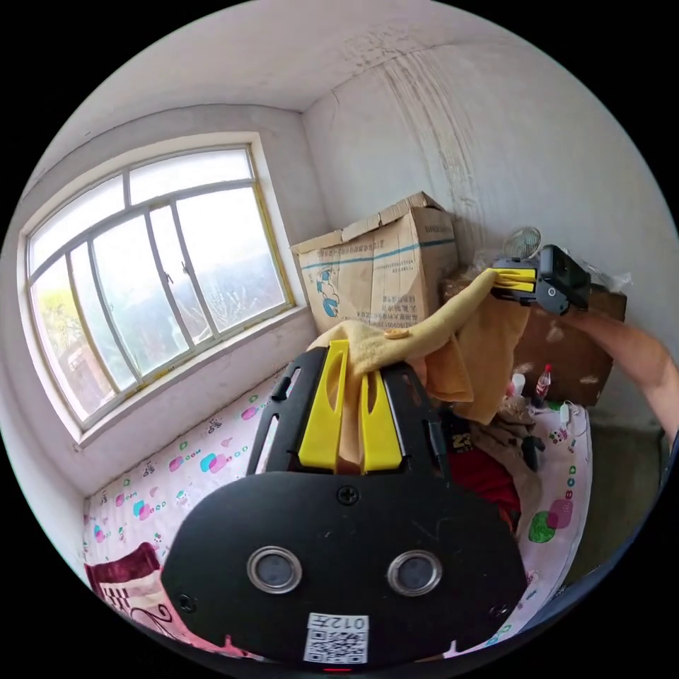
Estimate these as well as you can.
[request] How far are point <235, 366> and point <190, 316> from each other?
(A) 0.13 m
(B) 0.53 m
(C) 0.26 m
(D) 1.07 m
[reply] (B)
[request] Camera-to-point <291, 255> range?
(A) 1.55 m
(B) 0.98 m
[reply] (A)
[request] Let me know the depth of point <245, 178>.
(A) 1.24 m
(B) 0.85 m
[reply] (A)
